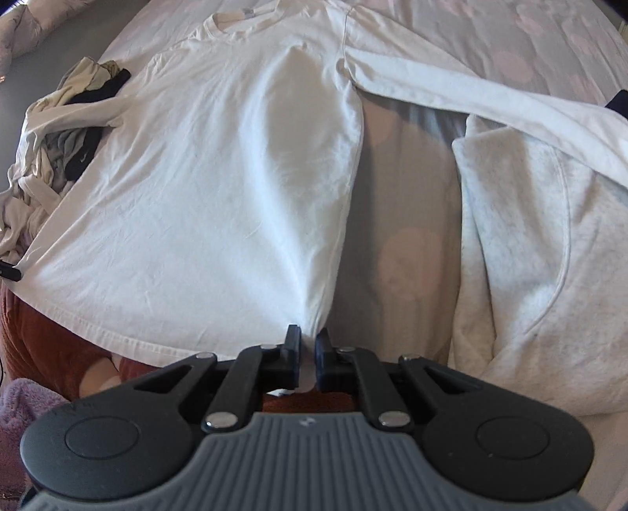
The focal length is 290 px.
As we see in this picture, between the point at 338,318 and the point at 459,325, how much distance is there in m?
0.127

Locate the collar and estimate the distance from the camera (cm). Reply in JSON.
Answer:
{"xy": [239, 21], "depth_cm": 45.8}

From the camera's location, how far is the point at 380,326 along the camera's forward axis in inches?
11.07

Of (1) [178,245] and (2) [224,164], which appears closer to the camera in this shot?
(1) [178,245]

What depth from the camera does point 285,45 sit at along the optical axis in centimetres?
39.7

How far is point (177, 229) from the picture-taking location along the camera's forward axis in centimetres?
32.0

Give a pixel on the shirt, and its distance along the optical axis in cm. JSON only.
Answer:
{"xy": [235, 177], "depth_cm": 34.2}

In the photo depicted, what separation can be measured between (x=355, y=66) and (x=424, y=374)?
1.295 feet

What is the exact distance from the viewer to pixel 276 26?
1.376ft

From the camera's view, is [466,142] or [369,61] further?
[369,61]

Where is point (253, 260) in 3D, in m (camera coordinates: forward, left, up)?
(0.274, 0.053, 0.004)

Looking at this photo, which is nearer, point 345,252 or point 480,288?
point 480,288

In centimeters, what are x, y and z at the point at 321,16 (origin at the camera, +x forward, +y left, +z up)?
(39.6, -2.1, 44.8)

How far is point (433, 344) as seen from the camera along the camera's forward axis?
0.868 feet

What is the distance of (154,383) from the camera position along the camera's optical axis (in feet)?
0.227

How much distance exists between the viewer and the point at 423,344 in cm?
26.7

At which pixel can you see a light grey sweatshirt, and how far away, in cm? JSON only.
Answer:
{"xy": [529, 256], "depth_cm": 16.5}

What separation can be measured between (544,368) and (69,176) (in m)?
0.806

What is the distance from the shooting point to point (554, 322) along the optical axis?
0.482ft

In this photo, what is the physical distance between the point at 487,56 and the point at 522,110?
0.215 m
